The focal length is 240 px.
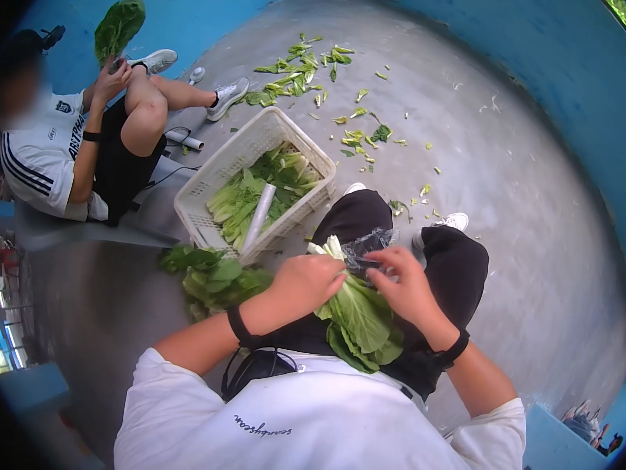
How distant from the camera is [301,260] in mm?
356

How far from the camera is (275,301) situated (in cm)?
33.4

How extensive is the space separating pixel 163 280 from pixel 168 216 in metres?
0.357

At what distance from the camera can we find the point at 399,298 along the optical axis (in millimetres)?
341

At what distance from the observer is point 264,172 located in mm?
1011

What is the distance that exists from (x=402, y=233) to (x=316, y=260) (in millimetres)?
729

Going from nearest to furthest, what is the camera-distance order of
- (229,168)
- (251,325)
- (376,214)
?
(251,325) < (376,214) < (229,168)

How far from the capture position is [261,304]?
1.102ft

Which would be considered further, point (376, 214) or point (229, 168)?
point (229, 168)

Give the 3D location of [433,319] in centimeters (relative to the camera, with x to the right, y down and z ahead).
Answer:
(17.7, 12.8, 31.4)

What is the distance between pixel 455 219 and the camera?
0.897 metres

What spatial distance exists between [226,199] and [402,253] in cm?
82.0

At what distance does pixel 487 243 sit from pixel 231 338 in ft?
3.768

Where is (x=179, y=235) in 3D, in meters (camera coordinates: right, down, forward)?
(-0.711, 0.011, 1.142)

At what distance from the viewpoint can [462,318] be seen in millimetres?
444

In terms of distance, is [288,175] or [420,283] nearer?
[420,283]

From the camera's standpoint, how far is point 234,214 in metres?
0.952

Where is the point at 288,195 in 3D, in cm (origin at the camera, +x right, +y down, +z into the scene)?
(-10.1, -16.0, 97.5)

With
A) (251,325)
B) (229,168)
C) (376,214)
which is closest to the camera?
(251,325)

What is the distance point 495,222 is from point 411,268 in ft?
3.148

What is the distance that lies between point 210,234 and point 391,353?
2.551ft

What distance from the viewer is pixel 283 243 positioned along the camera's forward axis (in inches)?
41.25
